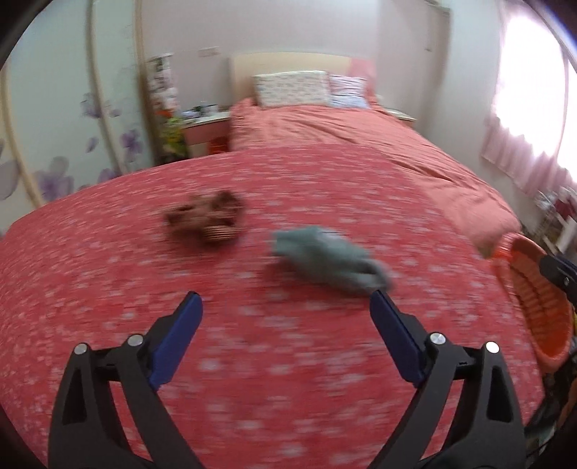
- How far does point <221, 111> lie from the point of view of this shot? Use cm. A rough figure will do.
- About 173 centimetres
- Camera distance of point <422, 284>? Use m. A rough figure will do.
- About 0.19 metres
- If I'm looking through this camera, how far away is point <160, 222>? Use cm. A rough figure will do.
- About 25 centimetres
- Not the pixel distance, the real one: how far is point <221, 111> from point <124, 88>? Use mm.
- About 940 millimetres
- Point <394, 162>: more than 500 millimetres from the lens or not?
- Yes
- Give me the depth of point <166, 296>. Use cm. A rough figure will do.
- About 18 centimetres
